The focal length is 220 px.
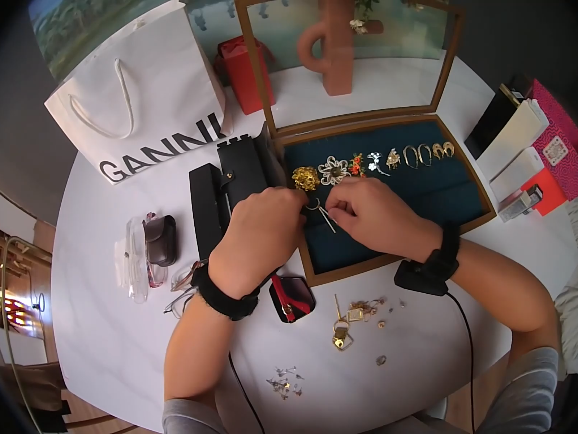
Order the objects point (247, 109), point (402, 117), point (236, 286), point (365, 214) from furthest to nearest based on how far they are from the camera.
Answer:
point (247, 109) > point (402, 117) > point (365, 214) > point (236, 286)

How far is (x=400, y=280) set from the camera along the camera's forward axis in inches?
9.40

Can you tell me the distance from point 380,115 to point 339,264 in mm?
284

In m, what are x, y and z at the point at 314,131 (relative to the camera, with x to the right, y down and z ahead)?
(0.045, -0.152, 0.374)

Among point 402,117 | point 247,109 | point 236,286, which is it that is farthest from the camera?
point 247,109

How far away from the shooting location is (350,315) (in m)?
0.278

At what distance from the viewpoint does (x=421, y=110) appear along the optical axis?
35.9cm

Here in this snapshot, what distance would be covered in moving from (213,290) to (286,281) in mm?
141

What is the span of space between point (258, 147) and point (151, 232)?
0.240 m

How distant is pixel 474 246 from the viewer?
0.176 metres

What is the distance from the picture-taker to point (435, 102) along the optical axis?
0.339m

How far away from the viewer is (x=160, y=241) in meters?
0.312

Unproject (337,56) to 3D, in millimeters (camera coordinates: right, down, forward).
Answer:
(95, -329, 360)

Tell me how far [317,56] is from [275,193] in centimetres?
33.7

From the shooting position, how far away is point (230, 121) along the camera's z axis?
454mm

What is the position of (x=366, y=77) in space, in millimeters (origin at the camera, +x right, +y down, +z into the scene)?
(195, -356, 459)

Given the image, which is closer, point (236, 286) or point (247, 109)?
point (236, 286)

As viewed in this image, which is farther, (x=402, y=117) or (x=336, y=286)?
(x=402, y=117)

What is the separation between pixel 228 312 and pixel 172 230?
8.62 inches

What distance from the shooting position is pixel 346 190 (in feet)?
0.824

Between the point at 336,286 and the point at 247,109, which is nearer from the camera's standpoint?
the point at 336,286

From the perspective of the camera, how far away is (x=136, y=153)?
358 millimetres

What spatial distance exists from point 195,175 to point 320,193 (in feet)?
0.727
